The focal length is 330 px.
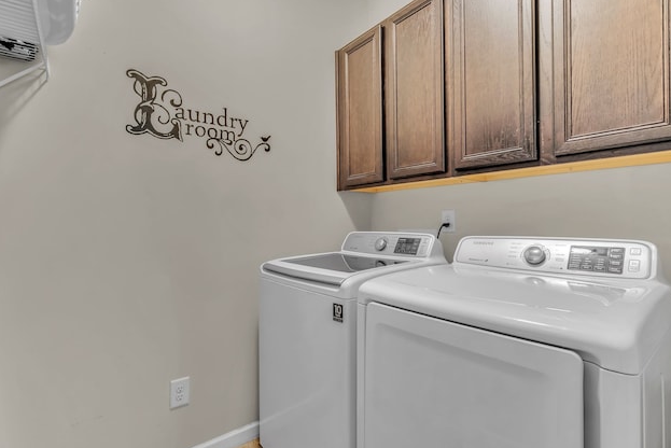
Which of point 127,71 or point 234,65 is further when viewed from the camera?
point 234,65

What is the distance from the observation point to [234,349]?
1.63 metres

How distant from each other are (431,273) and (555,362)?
580mm

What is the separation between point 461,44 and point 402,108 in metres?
0.36

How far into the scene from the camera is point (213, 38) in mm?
1576

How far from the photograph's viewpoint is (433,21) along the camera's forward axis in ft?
4.79

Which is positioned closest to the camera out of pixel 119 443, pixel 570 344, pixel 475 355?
pixel 570 344

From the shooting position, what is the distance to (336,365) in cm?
108

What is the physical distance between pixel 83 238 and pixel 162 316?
0.45m

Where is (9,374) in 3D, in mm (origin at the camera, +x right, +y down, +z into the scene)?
(-1151, 530, 1139)

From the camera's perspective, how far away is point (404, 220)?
2.02m

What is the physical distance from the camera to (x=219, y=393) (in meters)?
1.59

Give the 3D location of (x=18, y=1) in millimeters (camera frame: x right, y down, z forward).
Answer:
(-877, -616, 894)

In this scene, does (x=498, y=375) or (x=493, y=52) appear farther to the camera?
(x=493, y=52)

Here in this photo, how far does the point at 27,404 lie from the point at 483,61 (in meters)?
2.14

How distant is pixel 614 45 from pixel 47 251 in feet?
6.66

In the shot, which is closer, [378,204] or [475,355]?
[475,355]

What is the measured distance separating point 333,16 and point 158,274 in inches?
70.1

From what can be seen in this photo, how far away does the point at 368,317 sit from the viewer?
0.98m

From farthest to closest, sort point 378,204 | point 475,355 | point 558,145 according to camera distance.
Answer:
point 378,204
point 558,145
point 475,355

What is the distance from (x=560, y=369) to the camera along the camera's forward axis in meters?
0.60

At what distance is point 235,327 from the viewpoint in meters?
1.63

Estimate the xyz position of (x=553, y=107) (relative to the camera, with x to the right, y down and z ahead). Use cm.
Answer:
(74, -40, 112)
